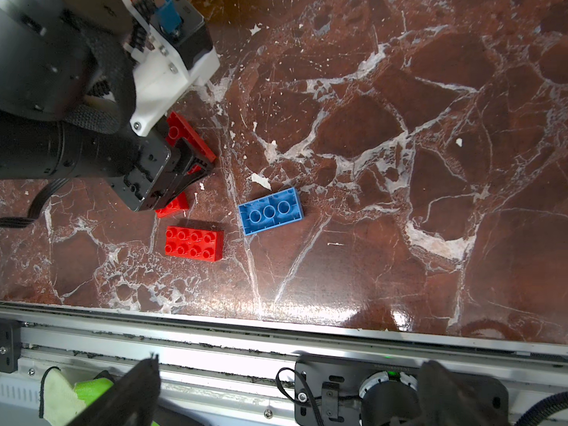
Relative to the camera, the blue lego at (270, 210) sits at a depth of 28.1 cm.
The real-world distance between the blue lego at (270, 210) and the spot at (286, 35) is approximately 18.1 cm.
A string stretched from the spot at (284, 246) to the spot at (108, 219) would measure 24.0 cm.
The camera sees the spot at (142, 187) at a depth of 22.7 cm.
